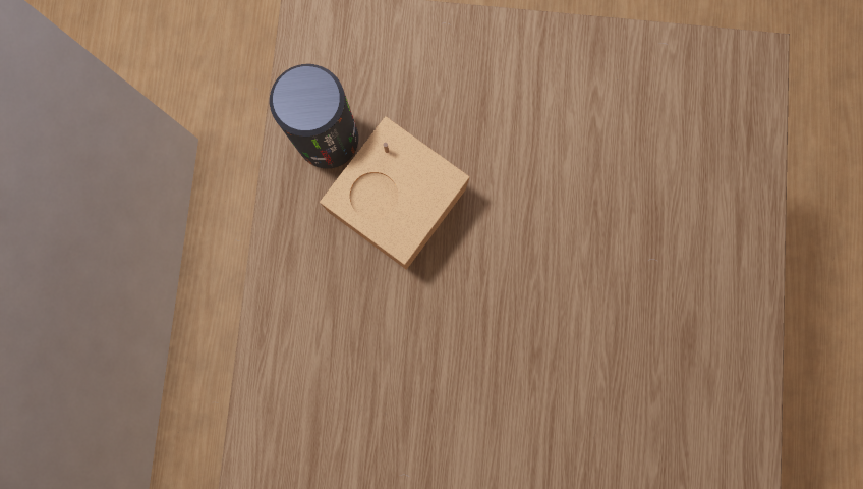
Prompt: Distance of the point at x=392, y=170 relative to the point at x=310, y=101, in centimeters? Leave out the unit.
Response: 10.3

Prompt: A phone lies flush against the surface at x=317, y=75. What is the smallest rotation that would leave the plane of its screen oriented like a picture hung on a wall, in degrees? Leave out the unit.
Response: 90

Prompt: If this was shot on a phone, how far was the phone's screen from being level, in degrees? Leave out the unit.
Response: 7

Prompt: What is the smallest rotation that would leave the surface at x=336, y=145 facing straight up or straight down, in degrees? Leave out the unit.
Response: 90

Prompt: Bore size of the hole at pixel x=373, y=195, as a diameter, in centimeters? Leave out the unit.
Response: 4.7

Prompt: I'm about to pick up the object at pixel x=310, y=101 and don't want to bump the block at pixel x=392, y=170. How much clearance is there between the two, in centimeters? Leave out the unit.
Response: 1.6

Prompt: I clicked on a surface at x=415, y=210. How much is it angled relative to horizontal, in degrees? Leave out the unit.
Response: 0

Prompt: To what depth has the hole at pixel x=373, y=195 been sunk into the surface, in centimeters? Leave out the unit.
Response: 0.5

